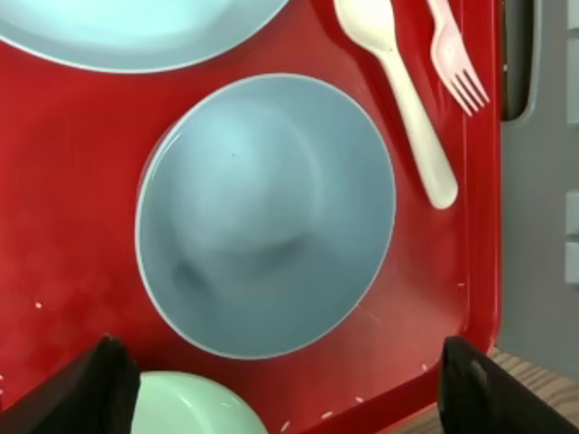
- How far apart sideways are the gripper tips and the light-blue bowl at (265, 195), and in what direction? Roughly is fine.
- From here, 1 cm left.
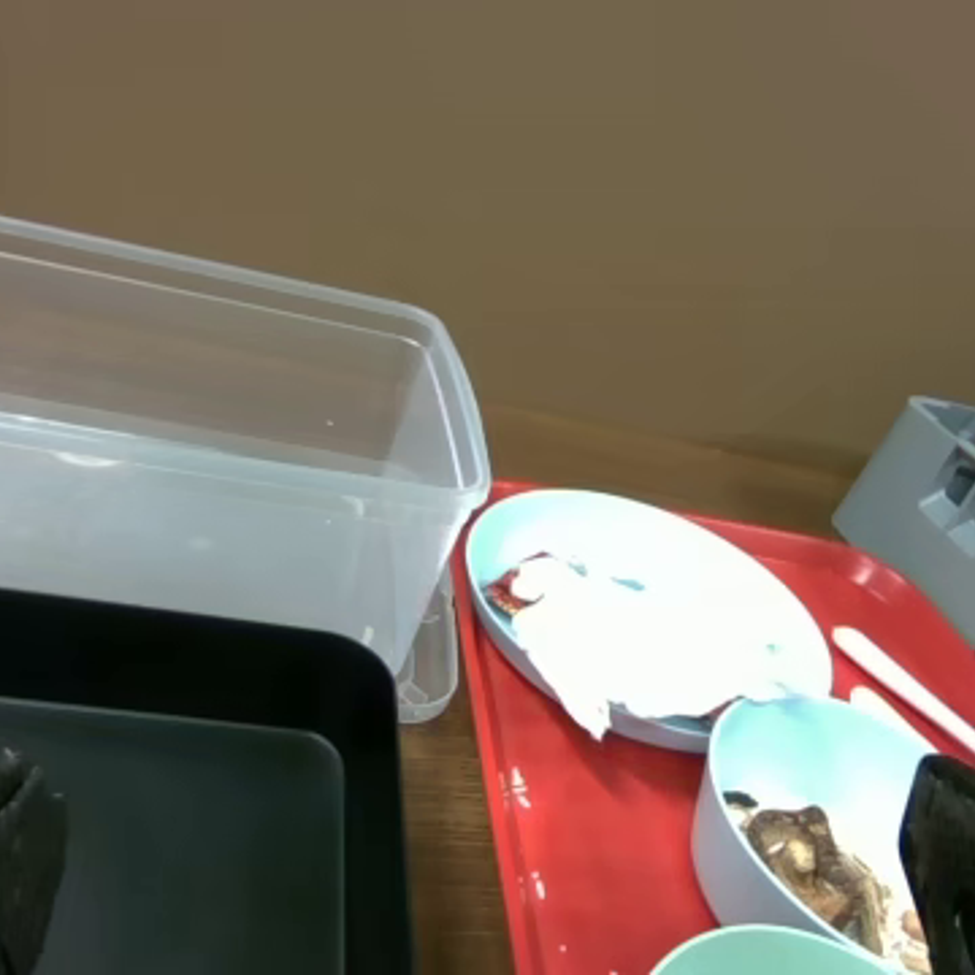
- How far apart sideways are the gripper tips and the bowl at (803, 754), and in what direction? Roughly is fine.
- From here, 13 cm right.
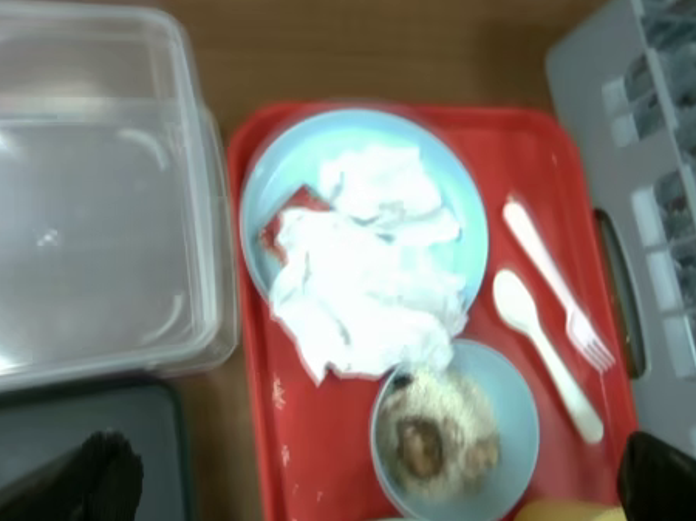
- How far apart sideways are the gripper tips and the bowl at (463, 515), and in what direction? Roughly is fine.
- From here, 6 cm right.
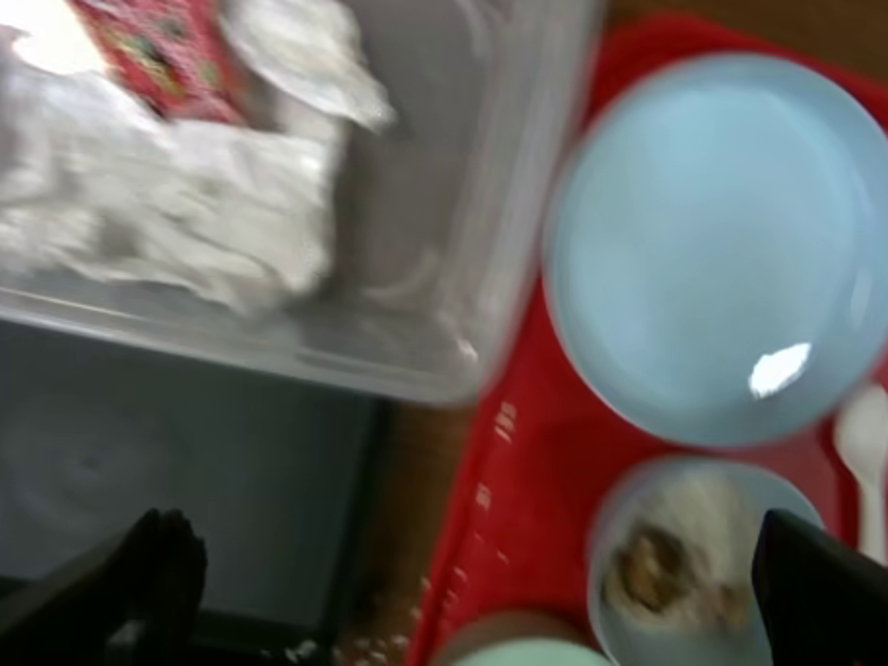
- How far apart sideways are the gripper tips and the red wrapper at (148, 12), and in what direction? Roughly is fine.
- From here, 13 cm left.
